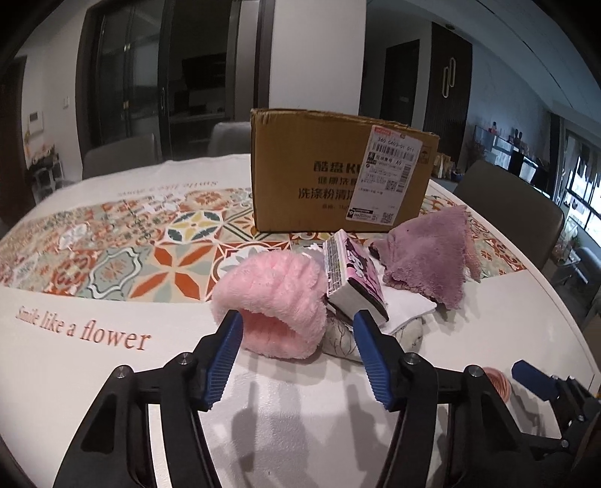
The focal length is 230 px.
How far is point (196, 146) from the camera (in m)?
2.90
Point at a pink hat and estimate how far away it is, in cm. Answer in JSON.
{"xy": [270, 300], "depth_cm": 12.2}
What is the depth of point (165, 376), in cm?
6.1
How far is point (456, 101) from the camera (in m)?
1.76
